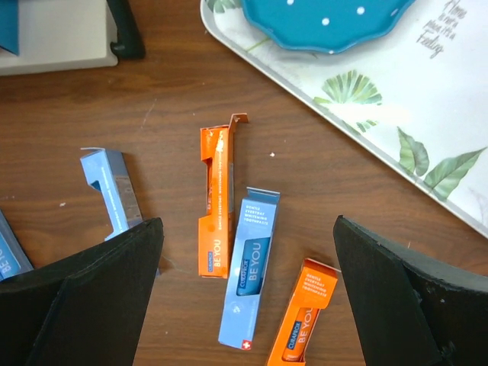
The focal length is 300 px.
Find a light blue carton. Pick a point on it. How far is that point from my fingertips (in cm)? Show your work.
Where the fingertips would meet: at (247, 223), depth ≈ 14.9 cm
Light blue carton: at (260, 205), depth ≈ 31.2 cm
Ahead = object depth - fingertip depth = 31.2 - 14.9 = 16.3 cm
Right of the fingertips ≈ 1.2 cm
Down from the fingertips ≈ 0.1 cm
Distance = √(ahead² + right² + down²) = √(16.3² + 1.2² + 0.1²) = 16.3 cm
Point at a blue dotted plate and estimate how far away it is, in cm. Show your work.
Location: (322, 26)
Edge pixels: (255, 26), (393, 26)
Size in pixels = 393 - 255 = 138 px
Physical size ≈ 13.6 cm
Distance from the camera = focal length × physical size / size in pixels = 300 × 13.6 / 138 = 29.6 cm
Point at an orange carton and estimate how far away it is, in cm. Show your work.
Location: (216, 226)
Edge pixels: (206, 276), (224, 125)
Size in pixels = √((224 - 206)² + (276 - 125)²) = 152 px
Physical size ≈ 15.9 cm
Distance from the camera = focal length × physical size / size in pixels = 300 × 15.9 / 152 = 31.4 cm
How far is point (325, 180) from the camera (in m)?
0.333
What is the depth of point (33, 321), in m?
0.062
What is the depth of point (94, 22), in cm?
34.1
